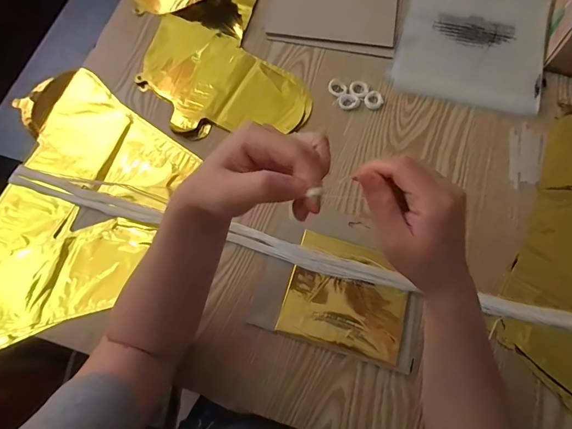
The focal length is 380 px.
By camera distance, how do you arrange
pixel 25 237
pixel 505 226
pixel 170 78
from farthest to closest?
pixel 170 78
pixel 25 237
pixel 505 226

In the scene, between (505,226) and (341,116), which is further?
(341,116)

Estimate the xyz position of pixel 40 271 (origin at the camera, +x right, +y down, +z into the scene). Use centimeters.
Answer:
(-30.2, 7.2, 49.4)

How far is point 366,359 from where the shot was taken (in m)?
0.422

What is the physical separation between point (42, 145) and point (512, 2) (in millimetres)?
723

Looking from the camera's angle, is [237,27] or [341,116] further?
[237,27]

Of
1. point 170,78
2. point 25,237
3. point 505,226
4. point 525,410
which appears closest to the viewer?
point 525,410

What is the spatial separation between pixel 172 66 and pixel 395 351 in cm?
49.6

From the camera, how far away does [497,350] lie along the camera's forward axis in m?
0.415

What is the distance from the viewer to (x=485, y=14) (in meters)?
0.560

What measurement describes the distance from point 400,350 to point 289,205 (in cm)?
21.6

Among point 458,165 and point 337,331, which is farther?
point 458,165

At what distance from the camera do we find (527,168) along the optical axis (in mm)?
481

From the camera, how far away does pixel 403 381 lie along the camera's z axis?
0.413 meters

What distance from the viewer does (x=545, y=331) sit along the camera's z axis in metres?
0.409

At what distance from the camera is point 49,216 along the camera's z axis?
1.679ft

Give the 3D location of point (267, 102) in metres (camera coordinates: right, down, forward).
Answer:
(-0.024, -0.158, 0.535)

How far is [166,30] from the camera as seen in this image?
1.959 ft

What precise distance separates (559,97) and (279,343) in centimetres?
51.5

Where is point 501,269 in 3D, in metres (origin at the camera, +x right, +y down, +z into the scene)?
(0.262, 0.066, 0.437)

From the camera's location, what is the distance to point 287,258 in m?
0.461

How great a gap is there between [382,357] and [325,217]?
7.10 inches

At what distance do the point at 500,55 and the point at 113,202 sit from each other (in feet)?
1.925
